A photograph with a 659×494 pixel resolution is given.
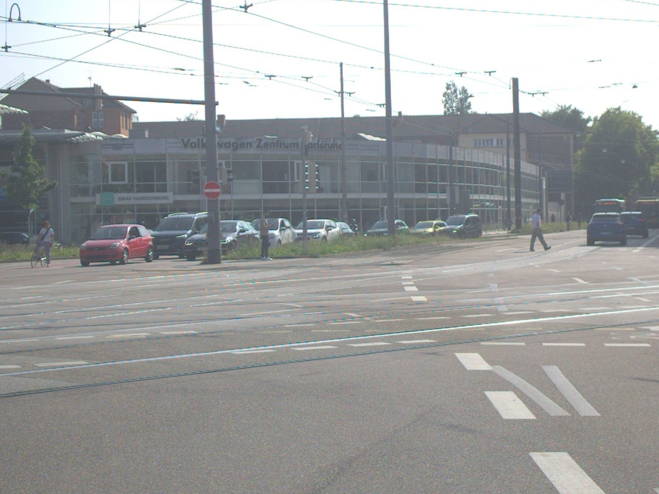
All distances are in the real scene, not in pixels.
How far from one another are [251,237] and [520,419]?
4131cm

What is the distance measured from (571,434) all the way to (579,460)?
0.93 metres

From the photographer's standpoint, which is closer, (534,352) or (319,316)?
(534,352)

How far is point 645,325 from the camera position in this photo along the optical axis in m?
18.6

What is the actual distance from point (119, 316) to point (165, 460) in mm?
13306

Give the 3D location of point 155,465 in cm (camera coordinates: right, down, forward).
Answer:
(-109, 136, 903)

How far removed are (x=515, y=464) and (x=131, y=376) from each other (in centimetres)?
539

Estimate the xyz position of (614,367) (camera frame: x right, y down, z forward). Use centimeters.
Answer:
(274, 115, 1386)

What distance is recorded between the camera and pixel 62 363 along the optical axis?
14940 millimetres

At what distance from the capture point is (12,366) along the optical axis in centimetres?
1460

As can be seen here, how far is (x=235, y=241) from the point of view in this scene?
53879mm

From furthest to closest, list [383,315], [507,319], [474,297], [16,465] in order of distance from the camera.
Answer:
[474,297] > [383,315] > [507,319] > [16,465]

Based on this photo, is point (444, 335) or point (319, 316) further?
point (319, 316)

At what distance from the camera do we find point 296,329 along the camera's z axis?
18.7m

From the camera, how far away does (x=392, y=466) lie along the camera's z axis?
29.7 ft

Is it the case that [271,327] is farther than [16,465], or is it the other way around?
[271,327]

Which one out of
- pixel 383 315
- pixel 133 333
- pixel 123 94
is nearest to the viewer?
pixel 133 333

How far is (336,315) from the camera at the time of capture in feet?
70.4

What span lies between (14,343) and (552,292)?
470 inches

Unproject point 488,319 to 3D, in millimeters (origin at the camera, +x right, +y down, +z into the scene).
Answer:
(2225, 1007, 20141)

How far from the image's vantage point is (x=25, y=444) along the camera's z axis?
32.1 ft

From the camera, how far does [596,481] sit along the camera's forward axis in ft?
28.0

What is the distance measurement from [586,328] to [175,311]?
25.1 feet
